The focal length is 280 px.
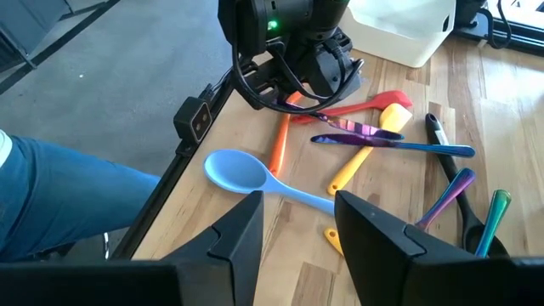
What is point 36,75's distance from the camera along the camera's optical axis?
60.35 inches

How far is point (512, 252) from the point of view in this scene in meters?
0.34

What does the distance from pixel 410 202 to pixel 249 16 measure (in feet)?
0.99

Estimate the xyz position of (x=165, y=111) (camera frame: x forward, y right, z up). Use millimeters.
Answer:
(1431, -586, 215)

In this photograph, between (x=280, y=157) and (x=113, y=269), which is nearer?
(x=113, y=269)

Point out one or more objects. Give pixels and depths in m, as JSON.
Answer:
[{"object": "slim iridescent purple utensil", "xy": [357, 129], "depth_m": 0.417}]

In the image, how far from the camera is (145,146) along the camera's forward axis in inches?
51.75

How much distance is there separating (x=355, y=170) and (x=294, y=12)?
224mm

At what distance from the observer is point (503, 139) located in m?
0.43

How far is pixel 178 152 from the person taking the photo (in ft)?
1.25

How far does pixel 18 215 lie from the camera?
0.36m

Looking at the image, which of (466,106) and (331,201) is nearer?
(331,201)

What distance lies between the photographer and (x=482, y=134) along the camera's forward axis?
0.43 meters

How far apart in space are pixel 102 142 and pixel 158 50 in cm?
69.9

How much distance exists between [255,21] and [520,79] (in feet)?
1.84

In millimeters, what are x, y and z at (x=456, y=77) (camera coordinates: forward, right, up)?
(505, 334, 140)

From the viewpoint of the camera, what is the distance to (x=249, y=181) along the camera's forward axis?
1.150 feet

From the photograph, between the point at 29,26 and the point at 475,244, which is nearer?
the point at 475,244
